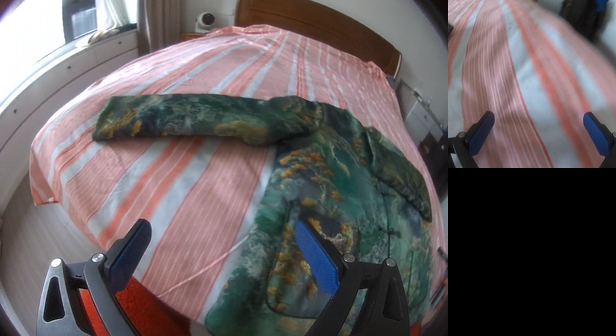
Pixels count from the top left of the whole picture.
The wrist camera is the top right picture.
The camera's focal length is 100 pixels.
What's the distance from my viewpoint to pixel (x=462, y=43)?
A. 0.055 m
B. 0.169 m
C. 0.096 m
B
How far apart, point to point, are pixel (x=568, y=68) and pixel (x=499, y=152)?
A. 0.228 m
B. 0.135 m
B
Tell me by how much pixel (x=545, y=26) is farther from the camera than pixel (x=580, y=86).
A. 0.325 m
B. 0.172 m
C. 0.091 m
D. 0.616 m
C
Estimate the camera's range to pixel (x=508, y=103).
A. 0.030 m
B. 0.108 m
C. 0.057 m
B
